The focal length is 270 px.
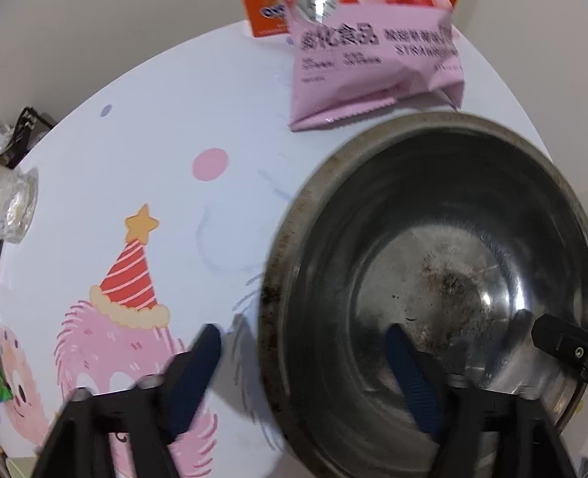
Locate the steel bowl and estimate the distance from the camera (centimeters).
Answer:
(433, 290), 13.5 centimeters

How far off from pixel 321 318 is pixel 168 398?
75mm

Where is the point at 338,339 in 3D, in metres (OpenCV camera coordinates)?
(0.022, 0.050, 0.127)

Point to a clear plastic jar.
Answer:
(1, 203)

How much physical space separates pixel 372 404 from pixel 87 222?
23.6cm

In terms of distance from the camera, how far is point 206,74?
0.19m

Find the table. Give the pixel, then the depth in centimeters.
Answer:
(136,159), 17.5 centimeters

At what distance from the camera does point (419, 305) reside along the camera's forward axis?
13.4 centimetres

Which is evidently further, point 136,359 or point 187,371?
point 136,359

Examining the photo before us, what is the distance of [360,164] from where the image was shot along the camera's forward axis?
97mm

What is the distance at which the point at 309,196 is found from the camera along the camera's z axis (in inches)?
3.72

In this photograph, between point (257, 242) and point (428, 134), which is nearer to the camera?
point (428, 134)

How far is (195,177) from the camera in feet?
0.54

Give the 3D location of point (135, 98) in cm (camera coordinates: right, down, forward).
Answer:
(-14.7, -13.2, 19.3)

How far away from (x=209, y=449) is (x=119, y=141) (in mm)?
242

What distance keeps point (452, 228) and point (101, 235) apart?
9.39 inches

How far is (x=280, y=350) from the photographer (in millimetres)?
84

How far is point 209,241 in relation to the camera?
154 millimetres

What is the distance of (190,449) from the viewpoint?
12.7cm

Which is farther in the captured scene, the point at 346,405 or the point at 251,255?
the point at 251,255
